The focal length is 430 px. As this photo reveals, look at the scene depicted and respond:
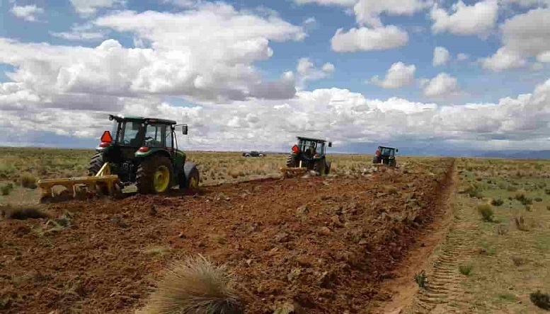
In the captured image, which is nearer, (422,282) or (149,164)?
(422,282)

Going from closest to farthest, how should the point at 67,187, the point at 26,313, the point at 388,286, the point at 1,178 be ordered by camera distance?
the point at 26,313 → the point at 388,286 → the point at 67,187 → the point at 1,178

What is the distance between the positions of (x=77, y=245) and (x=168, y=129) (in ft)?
24.0

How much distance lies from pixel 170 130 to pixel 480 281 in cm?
1019

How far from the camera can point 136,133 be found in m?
13.2

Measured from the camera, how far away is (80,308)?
15.3 ft

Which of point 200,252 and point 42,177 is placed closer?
point 200,252

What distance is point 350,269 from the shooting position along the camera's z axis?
6.91m

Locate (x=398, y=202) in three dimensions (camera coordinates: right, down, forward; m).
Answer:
(4.10, 1.51, 14.34)

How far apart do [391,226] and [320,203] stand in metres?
3.14

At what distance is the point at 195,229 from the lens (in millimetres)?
8523

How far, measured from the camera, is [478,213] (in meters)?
13.2

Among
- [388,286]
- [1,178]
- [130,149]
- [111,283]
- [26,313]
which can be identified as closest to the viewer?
[26,313]

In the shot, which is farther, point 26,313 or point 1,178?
point 1,178

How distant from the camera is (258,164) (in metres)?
40.6

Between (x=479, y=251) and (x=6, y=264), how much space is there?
792 cm

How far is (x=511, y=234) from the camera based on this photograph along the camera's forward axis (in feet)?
33.4

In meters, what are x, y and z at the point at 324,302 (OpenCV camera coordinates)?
(0.63, 1.86, 5.54)

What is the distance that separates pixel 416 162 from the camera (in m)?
68.0

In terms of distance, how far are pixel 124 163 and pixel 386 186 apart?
1086 cm

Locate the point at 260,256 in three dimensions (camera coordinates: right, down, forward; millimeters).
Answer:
(-221, 1554, 6762)

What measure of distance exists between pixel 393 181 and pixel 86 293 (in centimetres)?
1914

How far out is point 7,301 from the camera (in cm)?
459
